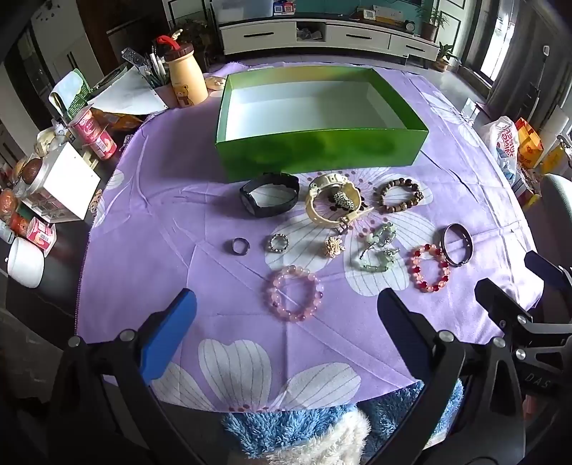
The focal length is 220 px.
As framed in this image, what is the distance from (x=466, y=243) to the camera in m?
0.233

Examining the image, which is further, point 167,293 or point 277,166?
point 277,166

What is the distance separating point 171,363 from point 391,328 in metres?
0.223

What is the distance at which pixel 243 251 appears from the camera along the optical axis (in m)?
0.244

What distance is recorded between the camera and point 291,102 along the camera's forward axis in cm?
37.2

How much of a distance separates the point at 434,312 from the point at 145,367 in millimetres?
271

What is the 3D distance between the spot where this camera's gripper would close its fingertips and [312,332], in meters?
0.104

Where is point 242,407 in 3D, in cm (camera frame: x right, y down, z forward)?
(-4.3, 18.1, 16.2)

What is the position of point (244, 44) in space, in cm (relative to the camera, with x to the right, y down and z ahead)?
(-33.7, -148.5, 131.5)

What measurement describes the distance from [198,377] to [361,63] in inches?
83.42

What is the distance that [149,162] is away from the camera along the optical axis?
0.321 metres

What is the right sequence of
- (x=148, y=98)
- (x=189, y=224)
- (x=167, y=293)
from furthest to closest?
(x=148, y=98), (x=189, y=224), (x=167, y=293)

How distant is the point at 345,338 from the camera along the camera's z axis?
0.196 metres

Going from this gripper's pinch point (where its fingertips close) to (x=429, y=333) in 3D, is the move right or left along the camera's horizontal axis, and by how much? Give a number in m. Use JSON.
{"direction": "right", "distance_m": 0.056}

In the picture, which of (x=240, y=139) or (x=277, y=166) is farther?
(x=277, y=166)

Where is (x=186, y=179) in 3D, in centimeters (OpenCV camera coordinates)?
(-14.6, -7.0, 29.6)

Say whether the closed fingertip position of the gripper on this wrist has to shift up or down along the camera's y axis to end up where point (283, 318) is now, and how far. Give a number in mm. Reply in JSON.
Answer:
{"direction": "down", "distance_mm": 58}

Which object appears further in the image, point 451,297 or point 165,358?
point 451,297

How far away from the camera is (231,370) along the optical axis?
18.2cm

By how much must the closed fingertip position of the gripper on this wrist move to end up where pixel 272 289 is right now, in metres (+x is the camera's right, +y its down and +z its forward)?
(-0.014, 0.030, 0.091)

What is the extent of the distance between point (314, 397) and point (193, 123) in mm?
465

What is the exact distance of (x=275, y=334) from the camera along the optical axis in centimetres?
20.1

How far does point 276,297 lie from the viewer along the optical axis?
219 millimetres

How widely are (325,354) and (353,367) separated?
1.28 inches

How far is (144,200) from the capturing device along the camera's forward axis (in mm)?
284

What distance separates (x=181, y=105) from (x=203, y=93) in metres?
0.057

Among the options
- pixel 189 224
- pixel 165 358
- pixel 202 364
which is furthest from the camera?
pixel 189 224
